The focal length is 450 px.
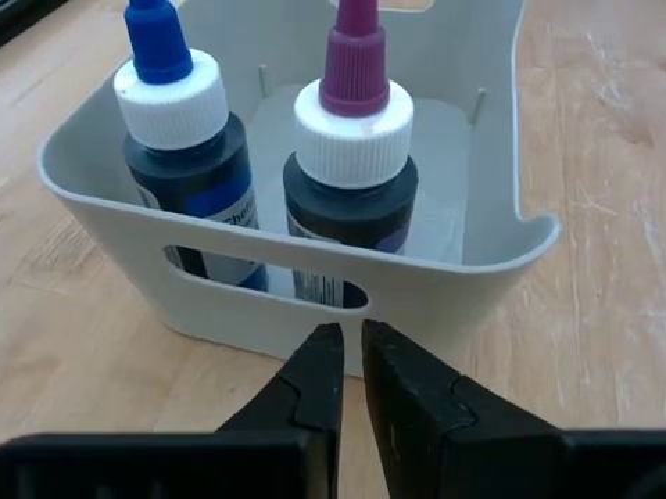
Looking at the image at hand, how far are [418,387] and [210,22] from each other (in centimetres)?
20.6

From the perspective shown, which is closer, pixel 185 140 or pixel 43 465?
pixel 43 465

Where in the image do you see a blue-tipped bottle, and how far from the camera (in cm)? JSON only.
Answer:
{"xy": [181, 139], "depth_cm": 11.2}

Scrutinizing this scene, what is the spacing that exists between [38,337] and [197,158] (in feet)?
0.381

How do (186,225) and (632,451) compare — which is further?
(186,225)

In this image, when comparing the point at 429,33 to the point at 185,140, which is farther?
the point at 429,33

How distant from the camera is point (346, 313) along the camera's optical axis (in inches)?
4.91

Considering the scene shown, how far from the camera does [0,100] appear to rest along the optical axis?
282 millimetres

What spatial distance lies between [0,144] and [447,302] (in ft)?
0.902

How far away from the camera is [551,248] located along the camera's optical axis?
20.7 centimetres

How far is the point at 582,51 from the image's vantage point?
31.9 cm

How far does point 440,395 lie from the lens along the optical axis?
0.227ft

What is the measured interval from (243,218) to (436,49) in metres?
0.170

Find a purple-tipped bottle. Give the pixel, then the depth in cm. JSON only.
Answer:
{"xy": [353, 153], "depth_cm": 10.0}

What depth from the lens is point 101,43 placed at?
1.081 feet

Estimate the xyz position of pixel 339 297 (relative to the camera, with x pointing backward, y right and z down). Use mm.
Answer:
(-122, 2, 13)

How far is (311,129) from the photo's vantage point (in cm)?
10.1

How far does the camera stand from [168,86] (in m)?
0.108

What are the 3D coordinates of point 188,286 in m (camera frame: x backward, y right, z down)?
(-0.137, -0.045, 0.011)
